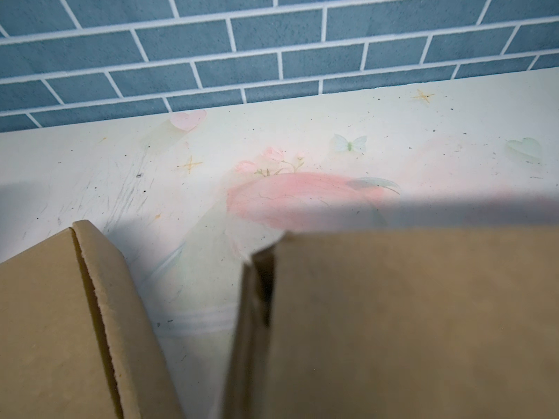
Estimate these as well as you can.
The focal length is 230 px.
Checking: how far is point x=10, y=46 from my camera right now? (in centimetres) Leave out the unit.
34.2
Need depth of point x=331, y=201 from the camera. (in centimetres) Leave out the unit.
24.3
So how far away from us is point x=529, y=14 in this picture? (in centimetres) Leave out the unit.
33.6
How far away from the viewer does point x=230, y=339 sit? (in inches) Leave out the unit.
6.8
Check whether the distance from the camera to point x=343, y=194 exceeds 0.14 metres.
yep
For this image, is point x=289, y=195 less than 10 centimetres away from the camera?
nope
